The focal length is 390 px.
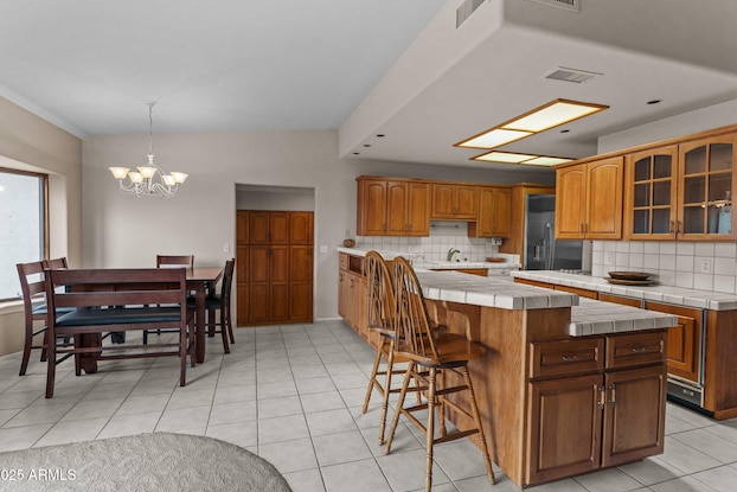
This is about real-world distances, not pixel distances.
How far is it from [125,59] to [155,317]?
79.5 inches

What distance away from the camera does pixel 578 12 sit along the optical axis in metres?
2.01

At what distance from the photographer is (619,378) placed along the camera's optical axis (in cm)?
193

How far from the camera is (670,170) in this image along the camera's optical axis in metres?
3.11

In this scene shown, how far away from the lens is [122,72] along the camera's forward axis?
10.2 ft

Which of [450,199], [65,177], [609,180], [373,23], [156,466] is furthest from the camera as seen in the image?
[450,199]

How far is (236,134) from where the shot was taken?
5149 millimetres

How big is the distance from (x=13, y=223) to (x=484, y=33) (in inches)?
194

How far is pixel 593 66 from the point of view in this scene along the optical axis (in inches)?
91.6

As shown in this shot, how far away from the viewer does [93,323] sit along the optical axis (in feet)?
10.0

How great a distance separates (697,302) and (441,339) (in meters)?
1.92

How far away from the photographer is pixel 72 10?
89.5 inches

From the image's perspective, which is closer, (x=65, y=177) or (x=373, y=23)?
(x=373, y=23)

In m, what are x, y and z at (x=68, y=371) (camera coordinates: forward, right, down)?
(3.46, -2.69, 1.12)

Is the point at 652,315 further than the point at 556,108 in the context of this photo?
No

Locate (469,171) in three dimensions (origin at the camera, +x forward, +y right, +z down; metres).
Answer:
(6.00, 1.58, -1.16)

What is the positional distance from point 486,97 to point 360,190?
2.71 meters

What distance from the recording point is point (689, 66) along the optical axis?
7.55ft

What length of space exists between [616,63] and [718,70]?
70 centimetres

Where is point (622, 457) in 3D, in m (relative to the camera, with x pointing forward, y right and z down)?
(1.98, 1.31, 1.08)

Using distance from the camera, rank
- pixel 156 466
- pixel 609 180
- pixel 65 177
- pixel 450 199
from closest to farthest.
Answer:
pixel 156 466 → pixel 609 180 → pixel 65 177 → pixel 450 199

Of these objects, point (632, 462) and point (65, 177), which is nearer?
point (632, 462)

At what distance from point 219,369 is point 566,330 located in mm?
2998
